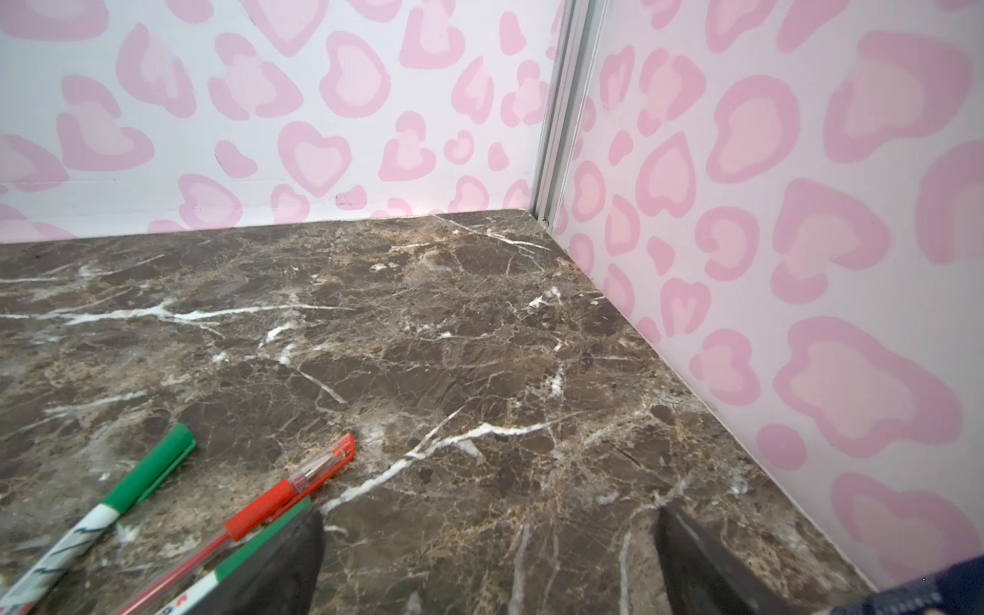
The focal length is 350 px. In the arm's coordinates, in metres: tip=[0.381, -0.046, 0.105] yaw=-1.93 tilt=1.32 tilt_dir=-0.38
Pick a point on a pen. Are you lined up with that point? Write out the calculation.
Pen: at (169, 453)
Spot straight below the gripper: (469, 597)
Error right in the image ~ -0.162 m
Error up in the image ~ 0.055 m
Image right, in the arm's axes = (cos(yaw), sin(yaw)) = (cos(-1.93), sin(-1.93)) = (-0.352, -0.936)
Image up, in the arm's axes = (-sin(yaw), cos(yaw)) = (0.936, -0.352)
Move = error right * image right + error up * image up = -0.162 * (-0.352, -0.936) + 0.055 * (0.936, -0.352) = (0.109, 0.132) m
New position = tip + move = (0.381, -0.046) + (0.109, 0.132) = (0.490, 0.086) m
Length of the move = sqrt(0.109**2 + 0.132**2) = 0.171 m
Lined up (within 0.02 m)? 0.171 >= 0.02, so no
